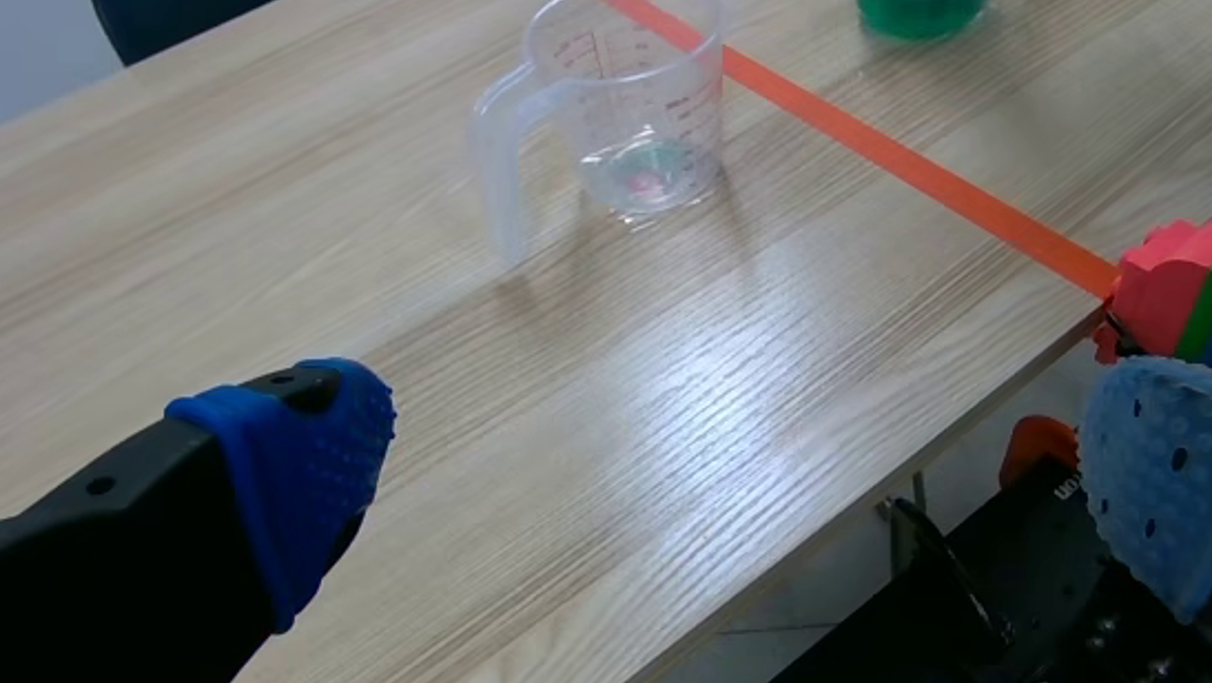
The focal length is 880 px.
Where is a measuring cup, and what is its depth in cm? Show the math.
Position in the image: (628, 96)
Opposite edges: (473, 151), (721, 63)
Size in pixels = sqrt((721 - 473)^2 + (151 - 63)^2) = 263 px
Actual size ≈ 11.6 cm
Distance from the camera = focal length * actual size / size in pixels = 880 * 11.6 / 263 = 38.8 cm
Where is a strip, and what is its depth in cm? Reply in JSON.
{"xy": [1018, 229], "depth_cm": 39.0}
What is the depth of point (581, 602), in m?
0.308
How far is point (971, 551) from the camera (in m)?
0.532
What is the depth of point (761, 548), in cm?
31.1
